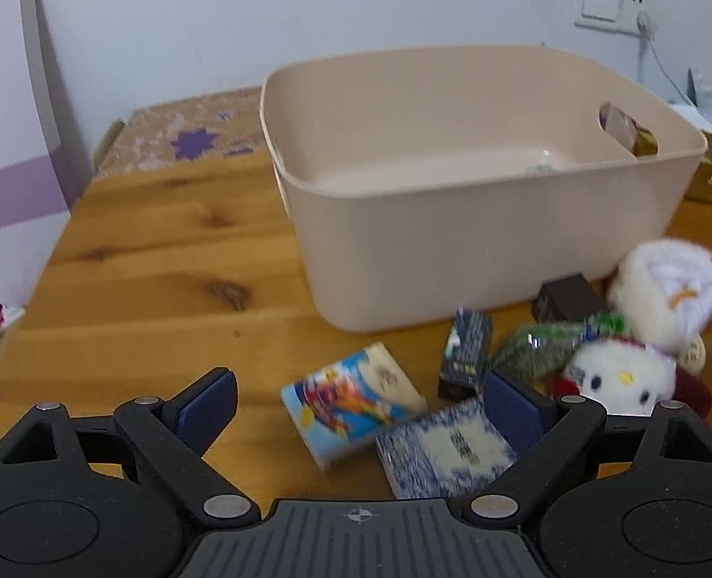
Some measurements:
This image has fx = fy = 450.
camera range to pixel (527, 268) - 257mm
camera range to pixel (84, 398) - 260mm
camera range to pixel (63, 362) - 280mm
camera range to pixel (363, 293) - 250mm
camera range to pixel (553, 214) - 223mm
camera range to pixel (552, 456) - 74mm
